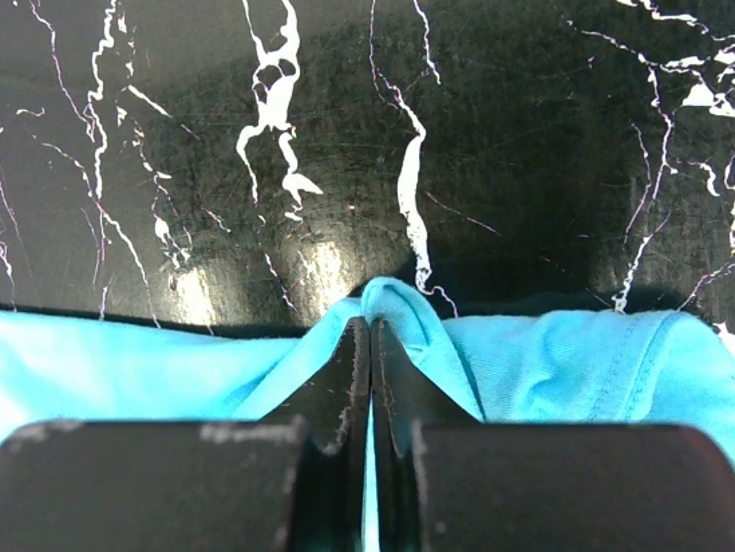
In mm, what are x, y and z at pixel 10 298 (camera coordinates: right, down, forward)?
(-149, 9, 219)

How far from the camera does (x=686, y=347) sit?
0.456ft

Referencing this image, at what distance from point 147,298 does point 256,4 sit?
0.364ft

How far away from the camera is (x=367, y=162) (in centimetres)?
16.2

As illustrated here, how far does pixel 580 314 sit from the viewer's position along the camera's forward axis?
0.491 feet

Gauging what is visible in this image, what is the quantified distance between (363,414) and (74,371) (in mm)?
172

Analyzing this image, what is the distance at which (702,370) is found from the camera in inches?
5.50

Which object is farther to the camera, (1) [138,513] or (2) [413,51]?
(2) [413,51]

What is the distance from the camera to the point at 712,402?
140mm

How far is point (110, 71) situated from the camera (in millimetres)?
180

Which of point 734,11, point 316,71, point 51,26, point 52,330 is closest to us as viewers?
point 734,11

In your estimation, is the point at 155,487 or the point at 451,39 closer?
the point at 155,487

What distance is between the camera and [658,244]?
0.14 meters

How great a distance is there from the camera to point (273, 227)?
0.578ft

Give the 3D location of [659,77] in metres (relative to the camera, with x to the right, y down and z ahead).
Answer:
(0.076, -0.052, 0.134)

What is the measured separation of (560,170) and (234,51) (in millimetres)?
107

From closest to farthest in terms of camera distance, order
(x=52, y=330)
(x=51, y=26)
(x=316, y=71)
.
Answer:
(x=316, y=71) → (x=51, y=26) → (x=52, y=330)

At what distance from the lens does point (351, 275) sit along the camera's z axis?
0.17 metres

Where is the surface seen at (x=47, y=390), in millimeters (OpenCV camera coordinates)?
(-132, 47, 217)

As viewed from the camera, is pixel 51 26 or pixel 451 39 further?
pixel 51 26

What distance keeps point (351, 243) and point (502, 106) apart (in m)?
0.06

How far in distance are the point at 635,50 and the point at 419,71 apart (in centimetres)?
5.8

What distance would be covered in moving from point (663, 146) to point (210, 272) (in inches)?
5.82
